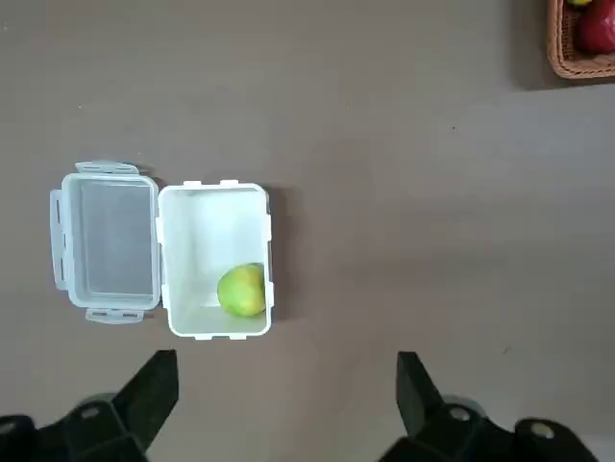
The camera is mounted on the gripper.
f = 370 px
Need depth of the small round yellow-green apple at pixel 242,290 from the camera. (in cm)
Approx. 56.7 centimetres.
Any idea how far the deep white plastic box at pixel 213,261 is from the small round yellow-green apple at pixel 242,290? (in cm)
Approx. 9.4 centimetres.
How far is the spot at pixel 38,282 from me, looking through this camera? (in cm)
Approx. 63.3 centimetres.
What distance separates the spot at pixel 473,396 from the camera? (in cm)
Approx. 66.3 centimetres.
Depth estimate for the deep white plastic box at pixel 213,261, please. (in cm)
Approx. 62.8 centimetres.
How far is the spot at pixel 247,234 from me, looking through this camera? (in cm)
Approx. 62.0 centimetres.
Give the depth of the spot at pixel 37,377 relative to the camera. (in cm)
Approx. 66.0 centimetres.
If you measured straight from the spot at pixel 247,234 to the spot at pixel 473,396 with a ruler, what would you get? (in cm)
Approx. 49.2 centimetres.
